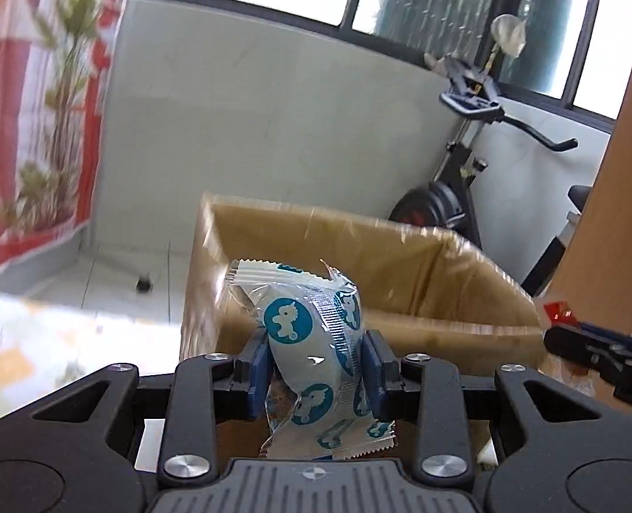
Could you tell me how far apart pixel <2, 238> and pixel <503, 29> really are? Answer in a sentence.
distance from pixel <2, 238> to pixel <503, 29> is roughly 189 cm
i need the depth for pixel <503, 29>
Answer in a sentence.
The range from the camera to pixel <503, 29> is 151 cm.
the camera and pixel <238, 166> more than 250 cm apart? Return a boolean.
False
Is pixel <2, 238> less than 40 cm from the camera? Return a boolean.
False
